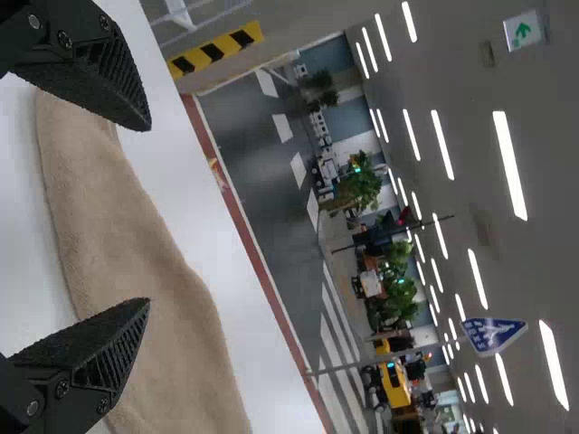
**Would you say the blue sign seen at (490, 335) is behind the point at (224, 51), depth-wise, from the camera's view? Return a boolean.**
True

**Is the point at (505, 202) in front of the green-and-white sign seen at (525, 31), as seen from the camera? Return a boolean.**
False

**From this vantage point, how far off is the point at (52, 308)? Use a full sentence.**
From where the picture was taken, the point at (52, 308) is about 23.5 cm away.

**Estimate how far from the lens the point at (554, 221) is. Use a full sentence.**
The z-distance from the camera to the point at (554, 221) is 337.8 cm.

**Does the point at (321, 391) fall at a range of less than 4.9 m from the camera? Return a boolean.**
True

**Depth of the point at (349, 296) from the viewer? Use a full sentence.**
In camera coordinates, the point at (349, 296) has a depth of 819.4 cm.

